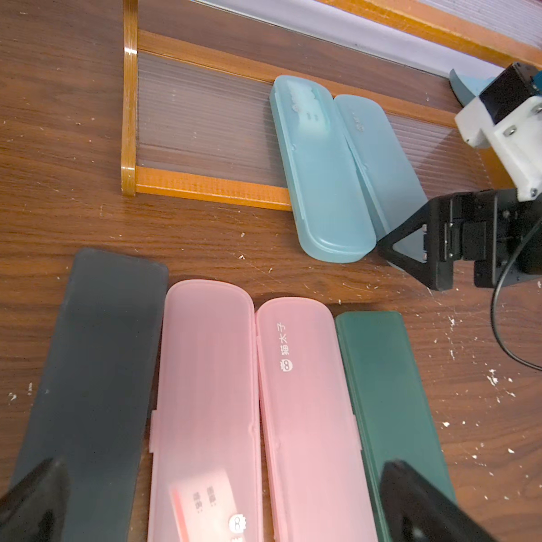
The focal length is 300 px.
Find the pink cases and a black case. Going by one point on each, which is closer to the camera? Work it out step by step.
Pink cases: pixel (203, 376), depth ≈ 22.4 cm
Black case: pixel (101, 376), depth ≈ 19.9 cm
Comparison: 19.9 < 22.4
Answer: black case
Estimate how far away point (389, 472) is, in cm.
9.0
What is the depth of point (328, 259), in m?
0.29
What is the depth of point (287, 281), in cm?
30.0
